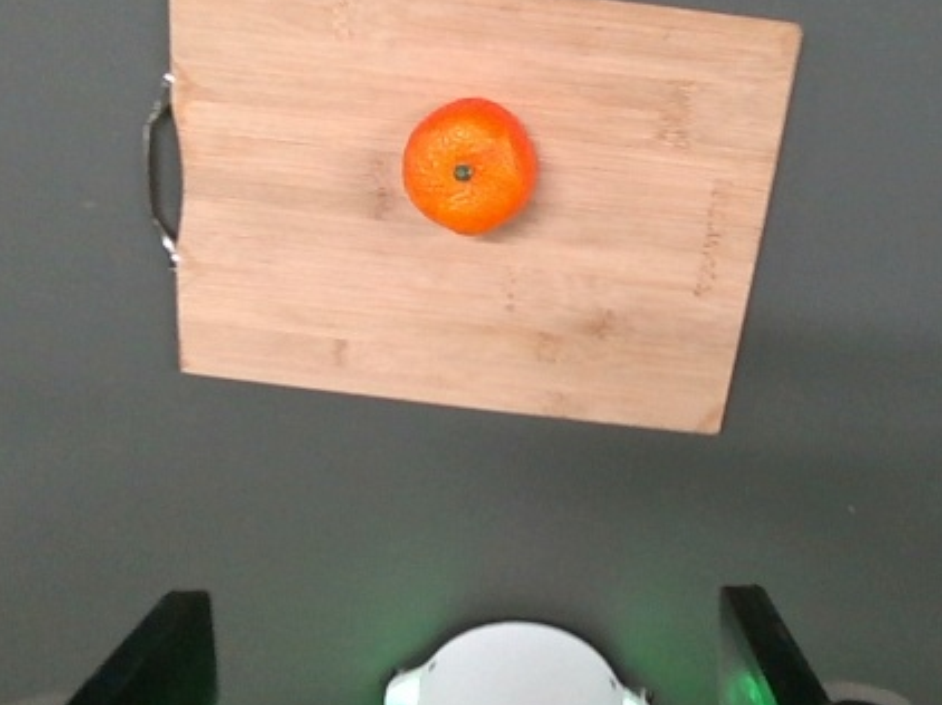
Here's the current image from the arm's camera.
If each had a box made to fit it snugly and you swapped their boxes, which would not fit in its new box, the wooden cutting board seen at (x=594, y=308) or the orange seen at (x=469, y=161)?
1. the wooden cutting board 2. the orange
1.

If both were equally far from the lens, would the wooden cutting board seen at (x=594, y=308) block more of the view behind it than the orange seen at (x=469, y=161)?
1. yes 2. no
1.

